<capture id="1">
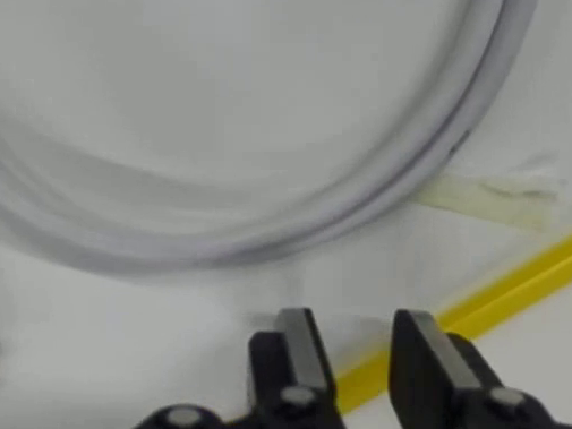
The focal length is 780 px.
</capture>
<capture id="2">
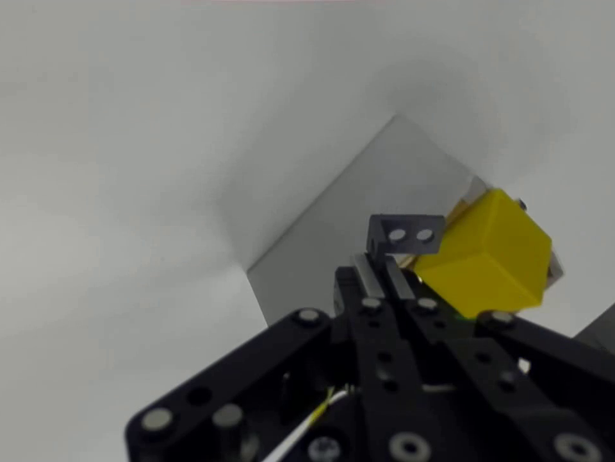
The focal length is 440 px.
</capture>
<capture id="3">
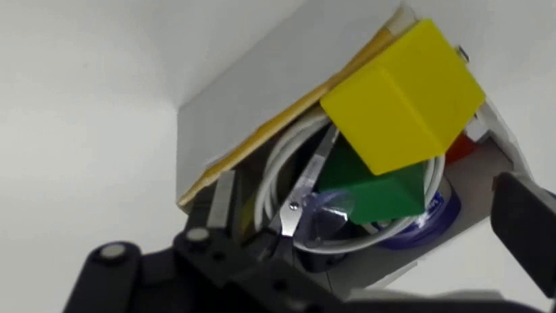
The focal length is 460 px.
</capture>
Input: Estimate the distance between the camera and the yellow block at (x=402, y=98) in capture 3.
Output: 20.0 cm
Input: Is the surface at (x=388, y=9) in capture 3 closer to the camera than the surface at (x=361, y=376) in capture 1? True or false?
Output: false
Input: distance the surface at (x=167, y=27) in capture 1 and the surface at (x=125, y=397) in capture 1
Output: 8.0 cm
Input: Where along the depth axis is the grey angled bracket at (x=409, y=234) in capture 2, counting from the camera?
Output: 16.4 cm
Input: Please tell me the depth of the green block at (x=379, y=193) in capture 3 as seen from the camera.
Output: 27.8 cm
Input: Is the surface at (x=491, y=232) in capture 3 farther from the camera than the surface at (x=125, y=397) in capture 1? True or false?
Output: true
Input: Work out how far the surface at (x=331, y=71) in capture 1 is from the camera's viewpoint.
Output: 15.5 cm
